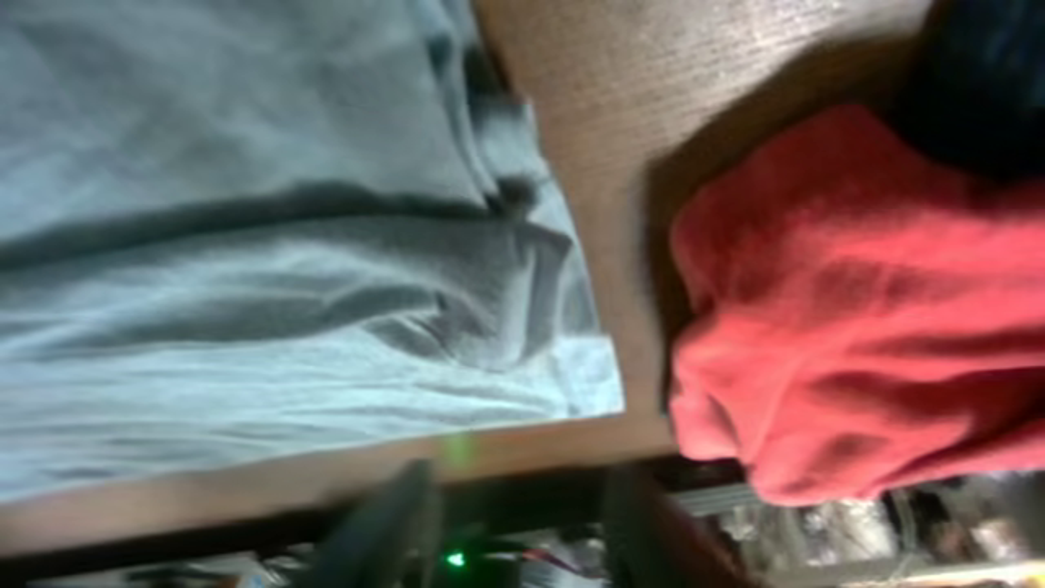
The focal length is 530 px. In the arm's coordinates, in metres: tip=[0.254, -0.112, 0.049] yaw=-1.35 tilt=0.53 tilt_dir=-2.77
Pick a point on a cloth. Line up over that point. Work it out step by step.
Cloth: pixel (861, 255)
Going straight down, the gripper lands at: (497, 234)
Offset right in the picture ~ 0.069 m
Offset up in the picture ~ 0.018 m (measured parallel to the ground, though from here the point appears below the landing spot)
Picture right, in the arm's axes = (cos(yaw), sin(yaw)) = (cos(-1.35), sin(-1.35)) = (0.219, -0.976)
Picture up, in the arm's axes = (-sin(yaw), cos(yaw)) = (0.976, 0.219)
Move = offset right * picture right + offset up * picture up = 0.069 * (0.219, -0.976) + 0.018 * (0.976, 0.219) = (0.033, -0.063) m
New position = tip + move = (0.254, -0.112) + (0.033, -0.063) = (0.287, -0.175) m
Length of the move = sqrt(0.033**2 + (-0.063)**2) = 0.071 m
Lined up before the move (within 0.02 m)? 0.071 >= 0.02, so no
